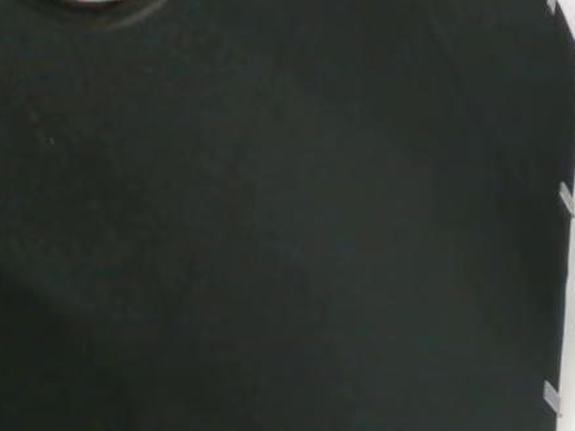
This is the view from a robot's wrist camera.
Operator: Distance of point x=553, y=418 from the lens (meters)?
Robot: 0.780 m, roughly.
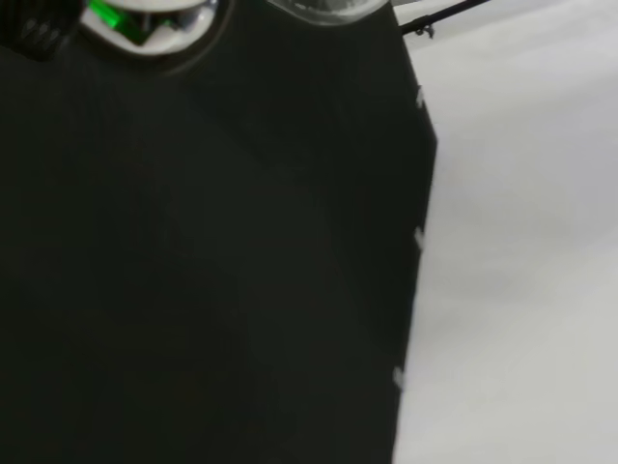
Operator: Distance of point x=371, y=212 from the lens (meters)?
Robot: 0.815 m, roughly.
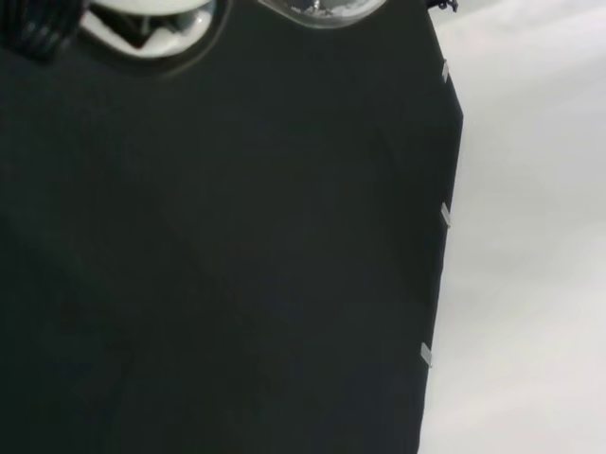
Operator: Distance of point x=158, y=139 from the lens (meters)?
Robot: 0.400 m, roughly.
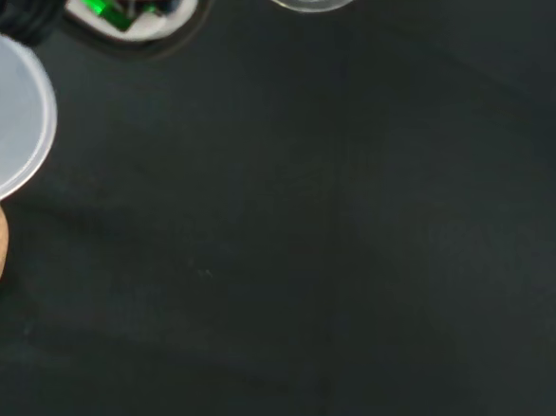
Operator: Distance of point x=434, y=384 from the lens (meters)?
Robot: 0.449 m, roughly.
